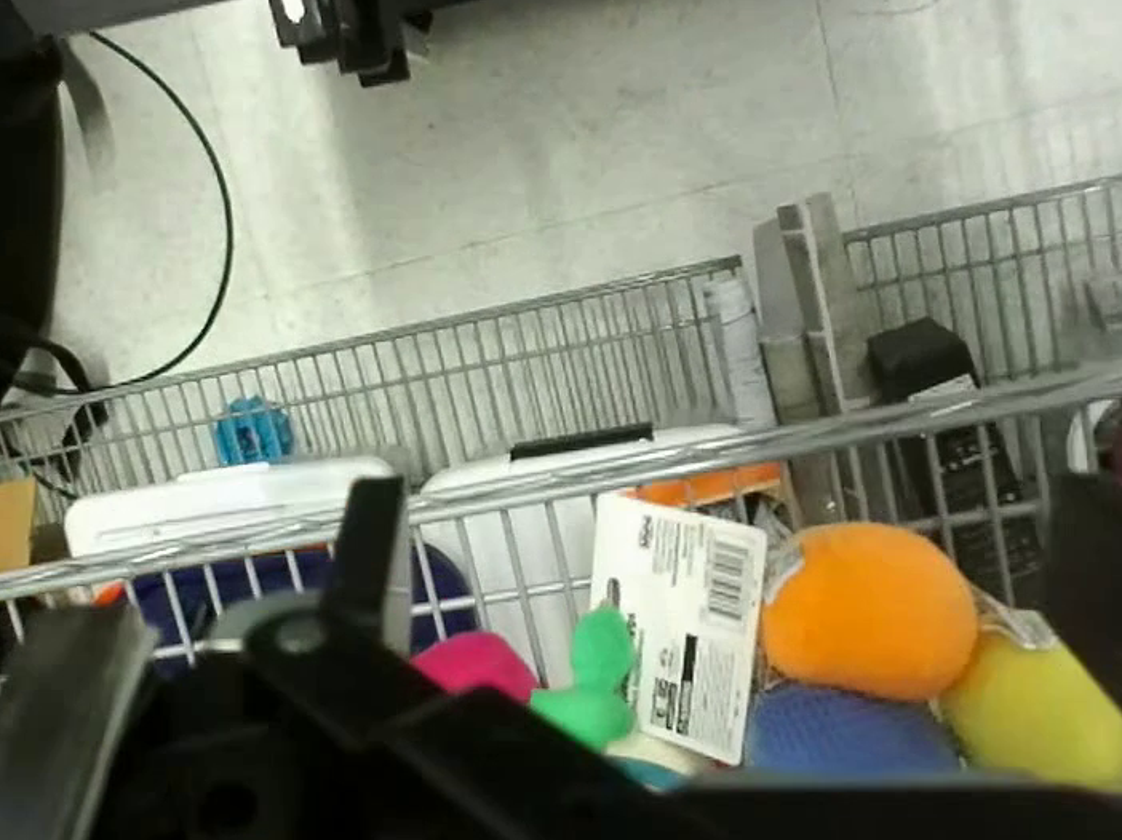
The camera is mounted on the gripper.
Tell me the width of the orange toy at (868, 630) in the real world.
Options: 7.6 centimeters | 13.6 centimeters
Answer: 7.6 centimeters
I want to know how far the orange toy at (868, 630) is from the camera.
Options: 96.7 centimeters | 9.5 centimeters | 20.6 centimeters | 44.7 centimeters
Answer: 44.7 centimeters
